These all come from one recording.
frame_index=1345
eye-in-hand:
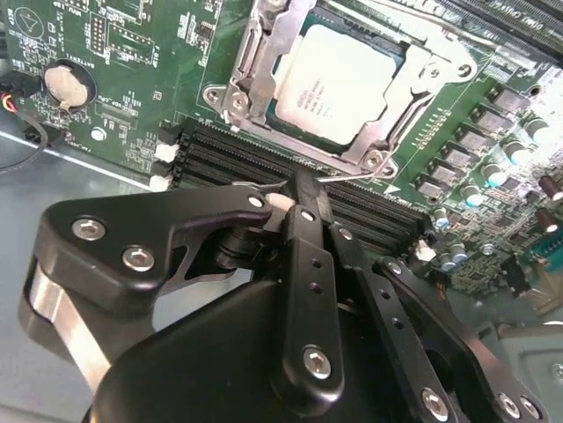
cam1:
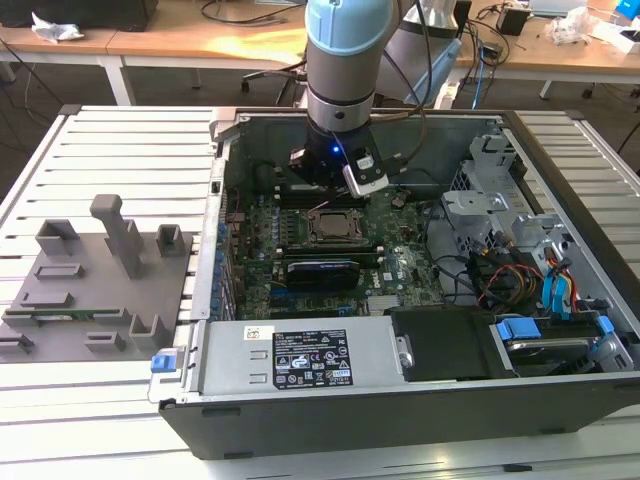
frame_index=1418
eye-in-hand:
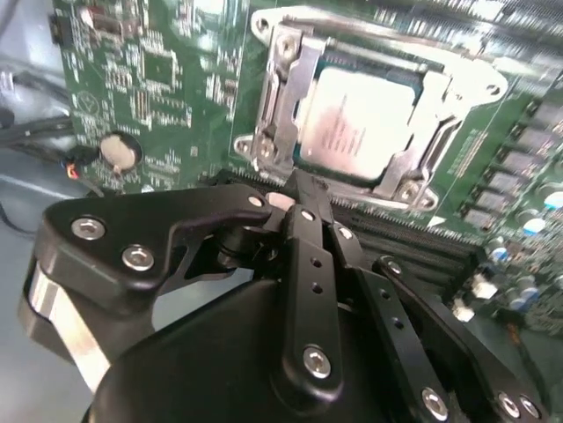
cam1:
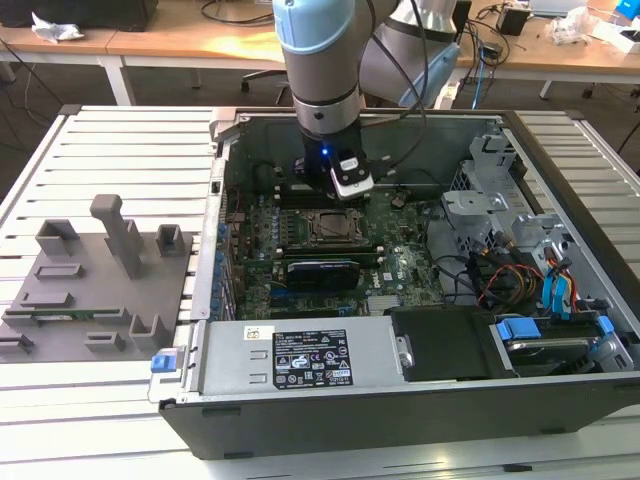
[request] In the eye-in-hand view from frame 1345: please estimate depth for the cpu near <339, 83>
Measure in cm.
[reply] 15 centimeters
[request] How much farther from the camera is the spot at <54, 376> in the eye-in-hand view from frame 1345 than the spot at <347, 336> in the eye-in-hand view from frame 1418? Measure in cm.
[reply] 4 centimeters
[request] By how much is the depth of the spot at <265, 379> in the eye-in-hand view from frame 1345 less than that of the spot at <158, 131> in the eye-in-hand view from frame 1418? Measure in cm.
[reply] 12 centimeters
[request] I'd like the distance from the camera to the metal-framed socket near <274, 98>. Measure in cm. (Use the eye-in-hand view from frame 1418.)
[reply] 15 centimeters
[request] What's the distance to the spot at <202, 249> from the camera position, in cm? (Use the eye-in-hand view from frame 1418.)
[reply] 11 centimeters
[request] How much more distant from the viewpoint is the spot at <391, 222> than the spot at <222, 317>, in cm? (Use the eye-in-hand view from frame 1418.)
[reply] 11 centimeters
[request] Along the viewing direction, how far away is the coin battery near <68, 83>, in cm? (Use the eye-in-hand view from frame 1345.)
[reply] 16 centimeters
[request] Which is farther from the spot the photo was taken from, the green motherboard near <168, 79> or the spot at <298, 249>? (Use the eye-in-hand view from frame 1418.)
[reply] The green motherboard near <168, 79>
